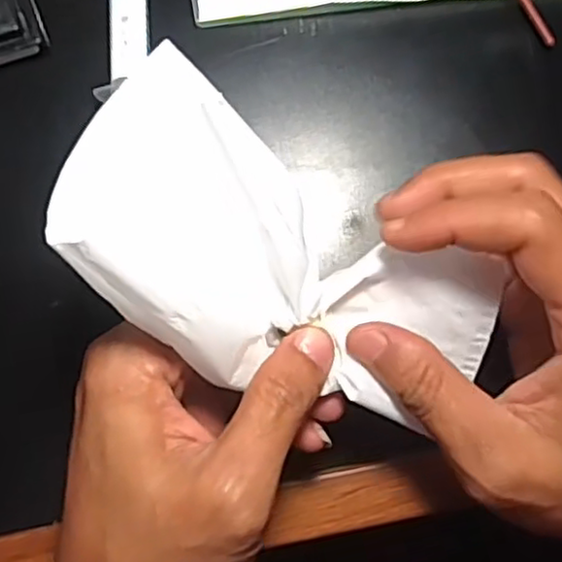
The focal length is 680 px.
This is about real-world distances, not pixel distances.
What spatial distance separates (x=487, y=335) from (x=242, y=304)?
0.09 metres

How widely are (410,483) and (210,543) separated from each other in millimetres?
112

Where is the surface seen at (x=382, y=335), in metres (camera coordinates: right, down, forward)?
(0.035, 0.018, 0.228)

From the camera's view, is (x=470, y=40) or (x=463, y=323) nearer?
(x=463, y=323)

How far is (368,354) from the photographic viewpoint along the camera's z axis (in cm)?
23.0

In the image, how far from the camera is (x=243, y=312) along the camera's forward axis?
0.22m

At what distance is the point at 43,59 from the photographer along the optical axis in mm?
303

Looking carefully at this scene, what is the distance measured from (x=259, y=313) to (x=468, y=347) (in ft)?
0.25

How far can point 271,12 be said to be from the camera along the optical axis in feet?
1.00

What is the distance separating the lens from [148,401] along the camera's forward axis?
0.22m

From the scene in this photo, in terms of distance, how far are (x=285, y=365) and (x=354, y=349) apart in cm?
2.5

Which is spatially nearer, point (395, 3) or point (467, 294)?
point (467, 294)

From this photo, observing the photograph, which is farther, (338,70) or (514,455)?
(338,70)

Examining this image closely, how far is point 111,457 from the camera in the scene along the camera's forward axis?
21.4cm

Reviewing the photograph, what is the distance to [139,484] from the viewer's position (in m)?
0.21

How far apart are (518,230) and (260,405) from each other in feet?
0.31

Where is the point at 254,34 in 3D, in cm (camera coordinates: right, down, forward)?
(-1.2, -11.4, 30.6)

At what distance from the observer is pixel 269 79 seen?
30.4cm

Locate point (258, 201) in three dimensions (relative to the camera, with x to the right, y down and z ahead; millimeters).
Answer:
(-7, -26, 222)

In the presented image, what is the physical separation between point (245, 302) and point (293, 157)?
0.330ft

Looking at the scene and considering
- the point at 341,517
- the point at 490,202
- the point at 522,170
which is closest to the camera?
the point at 490,202

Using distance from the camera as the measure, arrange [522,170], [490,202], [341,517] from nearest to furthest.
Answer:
[490,202]
[522,170]
[341,517]

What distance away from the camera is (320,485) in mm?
282
